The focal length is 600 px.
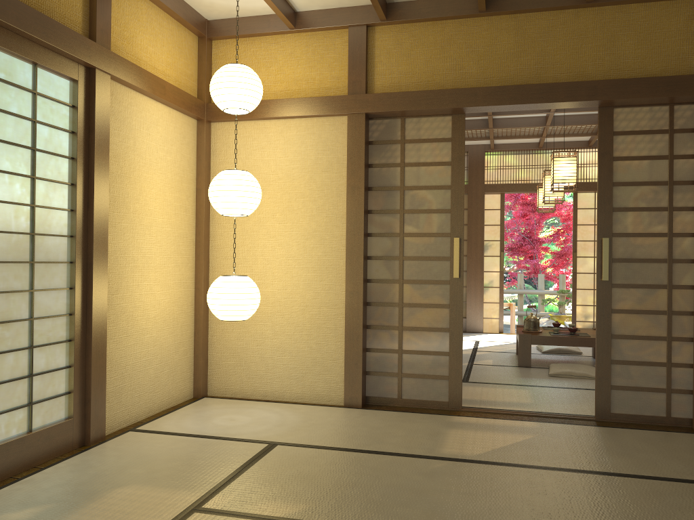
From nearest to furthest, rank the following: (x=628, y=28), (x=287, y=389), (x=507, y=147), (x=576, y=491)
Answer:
(x=576, y=491) → (x=628, y=28) → (x=287, y=389) → (x=507, y=147)

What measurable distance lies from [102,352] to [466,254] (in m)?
6.93

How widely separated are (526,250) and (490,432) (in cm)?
915

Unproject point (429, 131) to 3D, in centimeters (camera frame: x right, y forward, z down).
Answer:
(63, 460, -98)

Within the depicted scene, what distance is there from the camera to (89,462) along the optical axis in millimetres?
3215

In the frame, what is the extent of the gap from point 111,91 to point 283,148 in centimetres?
139

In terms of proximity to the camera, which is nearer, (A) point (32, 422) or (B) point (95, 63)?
(A) point (32, 422)

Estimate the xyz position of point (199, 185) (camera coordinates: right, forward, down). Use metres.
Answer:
(-1.18, 4.82, -0.60)

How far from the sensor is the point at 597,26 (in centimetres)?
418

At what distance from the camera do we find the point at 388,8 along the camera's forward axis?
4476 mm

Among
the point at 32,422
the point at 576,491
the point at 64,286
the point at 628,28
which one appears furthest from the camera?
the point at 628,28

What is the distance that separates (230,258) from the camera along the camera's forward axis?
4.86 meters

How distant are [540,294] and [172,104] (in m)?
9.30

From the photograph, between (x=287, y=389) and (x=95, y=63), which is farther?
(x=287, y=389)

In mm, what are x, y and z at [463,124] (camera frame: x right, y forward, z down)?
(874, 4520, -1017)

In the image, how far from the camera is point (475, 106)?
14.2ft

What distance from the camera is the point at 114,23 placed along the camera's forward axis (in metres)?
3.79

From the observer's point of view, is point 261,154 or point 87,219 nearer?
point 87,219

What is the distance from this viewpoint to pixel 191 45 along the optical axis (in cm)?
473

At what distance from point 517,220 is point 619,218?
8.28m

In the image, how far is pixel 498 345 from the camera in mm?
8052

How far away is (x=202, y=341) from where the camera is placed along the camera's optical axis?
4804mm

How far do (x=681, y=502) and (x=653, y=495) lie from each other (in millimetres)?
118
